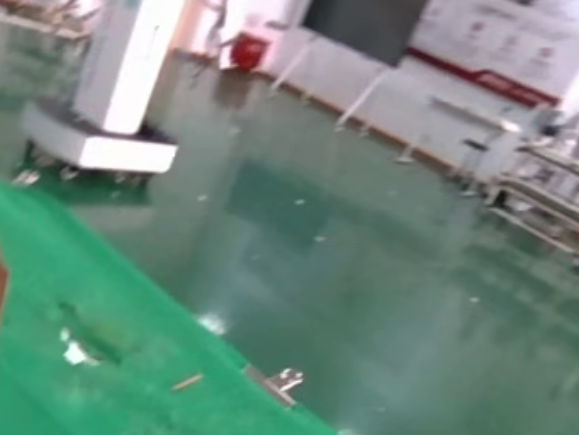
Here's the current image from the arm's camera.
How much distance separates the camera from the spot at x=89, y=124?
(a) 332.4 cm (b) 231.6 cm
a
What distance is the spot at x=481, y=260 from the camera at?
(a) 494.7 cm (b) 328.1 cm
a
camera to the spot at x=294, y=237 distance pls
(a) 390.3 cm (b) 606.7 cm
a
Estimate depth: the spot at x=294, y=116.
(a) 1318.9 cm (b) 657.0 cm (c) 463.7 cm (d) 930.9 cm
b
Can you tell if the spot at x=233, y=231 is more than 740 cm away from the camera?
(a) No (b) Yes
a
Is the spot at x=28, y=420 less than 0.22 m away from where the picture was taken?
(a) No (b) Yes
a
